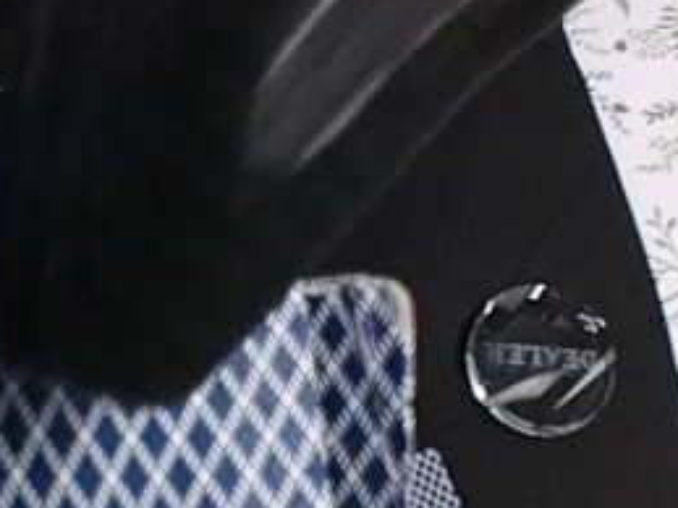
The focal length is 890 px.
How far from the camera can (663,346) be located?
0.354m

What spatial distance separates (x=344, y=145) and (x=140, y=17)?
21 mm

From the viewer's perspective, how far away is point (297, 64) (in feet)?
0.196

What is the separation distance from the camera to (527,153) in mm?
399

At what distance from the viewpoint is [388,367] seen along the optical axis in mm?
76

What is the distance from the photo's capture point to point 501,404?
1.092 ft

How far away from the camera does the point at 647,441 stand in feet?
1.089

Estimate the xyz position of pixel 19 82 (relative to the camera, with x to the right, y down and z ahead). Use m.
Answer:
(-0.016, -0.009, 0.043)

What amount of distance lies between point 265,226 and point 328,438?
27 millimetres

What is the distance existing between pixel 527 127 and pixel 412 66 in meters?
0.358

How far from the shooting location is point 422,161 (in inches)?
15.41

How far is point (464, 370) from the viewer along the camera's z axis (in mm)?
340

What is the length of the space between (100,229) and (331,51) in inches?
0.92

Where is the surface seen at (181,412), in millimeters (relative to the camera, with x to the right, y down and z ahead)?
(-12, 12, 65)

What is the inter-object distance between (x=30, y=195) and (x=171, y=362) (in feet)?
0.050

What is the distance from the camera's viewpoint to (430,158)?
0.392 m

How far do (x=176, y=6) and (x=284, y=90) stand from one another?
0.017 m

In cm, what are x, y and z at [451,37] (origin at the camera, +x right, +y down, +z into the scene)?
(0.8, -1.5, 6.3)
